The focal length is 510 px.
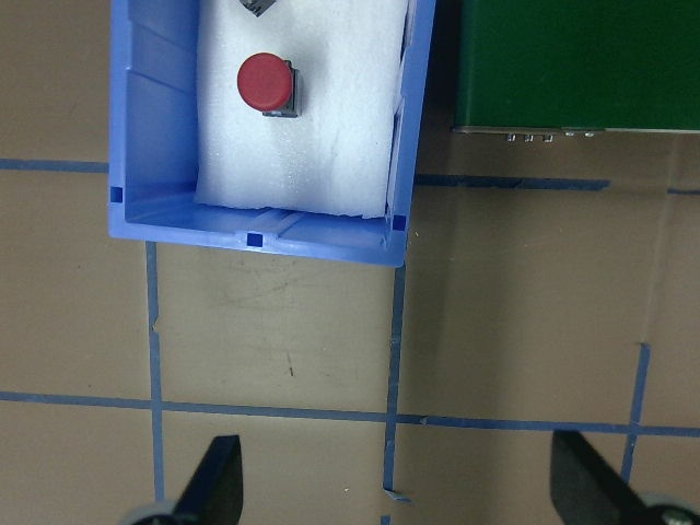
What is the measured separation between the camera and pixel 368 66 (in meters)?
0.41

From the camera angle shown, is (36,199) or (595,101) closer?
(595,101)

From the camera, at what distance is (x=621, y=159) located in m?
0.46

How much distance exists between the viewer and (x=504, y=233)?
0.47m

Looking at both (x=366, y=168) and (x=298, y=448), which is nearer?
(x=366, y=168)

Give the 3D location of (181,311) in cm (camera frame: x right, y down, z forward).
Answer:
(-17.5, 4.7, 50.3)

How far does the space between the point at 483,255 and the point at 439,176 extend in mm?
86

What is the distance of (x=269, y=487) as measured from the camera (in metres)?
0.55

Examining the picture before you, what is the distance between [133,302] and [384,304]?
0.25m

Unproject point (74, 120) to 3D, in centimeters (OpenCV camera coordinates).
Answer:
(-25.6, -12.8, 45.8)

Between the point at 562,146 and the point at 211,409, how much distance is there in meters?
0.42

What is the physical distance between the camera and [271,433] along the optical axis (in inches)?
20.84

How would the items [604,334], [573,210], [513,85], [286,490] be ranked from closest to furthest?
[513,85], [573,210], [604,334], [286,490]

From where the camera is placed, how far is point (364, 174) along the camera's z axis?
43.2 centimetres

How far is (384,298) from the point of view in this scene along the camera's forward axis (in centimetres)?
49.2

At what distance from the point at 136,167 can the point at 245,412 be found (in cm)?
27.7

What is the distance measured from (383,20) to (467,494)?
469 mm

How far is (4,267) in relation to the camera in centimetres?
49.7

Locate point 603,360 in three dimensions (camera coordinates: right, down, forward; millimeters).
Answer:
(242, 96, 508)

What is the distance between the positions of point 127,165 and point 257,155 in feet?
0.37

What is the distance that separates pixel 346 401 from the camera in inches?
20.43

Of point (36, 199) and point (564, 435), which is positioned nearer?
point (564, 435)

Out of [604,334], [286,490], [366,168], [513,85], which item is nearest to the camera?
[513,85]
